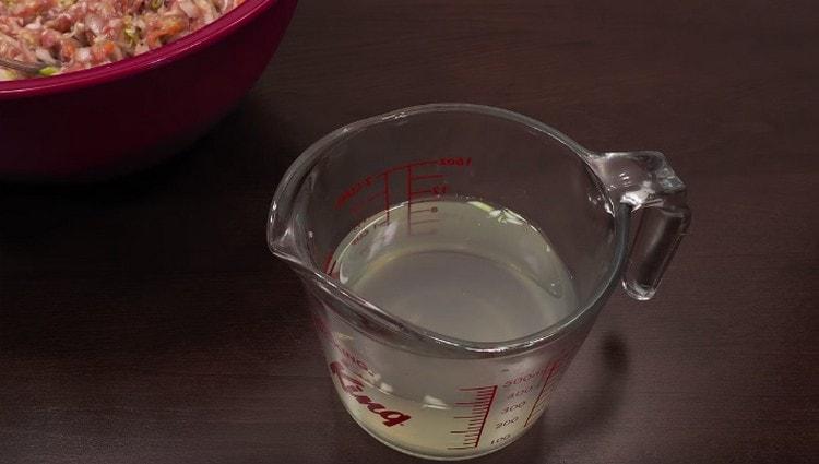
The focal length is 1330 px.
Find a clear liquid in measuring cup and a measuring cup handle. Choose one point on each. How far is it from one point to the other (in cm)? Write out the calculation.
Clear liquid in measuring cup: pixel (457, 270), depth ≈ 45.9 cm
Measuring cup handle: pixel (656, 215), depth ≈ 43.0 cm
Difference in the image plane ≈ 6.6 cm
Depth difference = 45.9 − 43.0 = 2.9 cm
Total distance = √(difference in the image plane² + depth difference²) = √(6.6² + 2.9²) = 7.2 cm
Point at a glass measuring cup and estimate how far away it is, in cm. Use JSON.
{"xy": [503, 186], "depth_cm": 46.7}
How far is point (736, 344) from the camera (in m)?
0.476
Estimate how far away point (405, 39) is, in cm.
60.7
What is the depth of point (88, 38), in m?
0.488
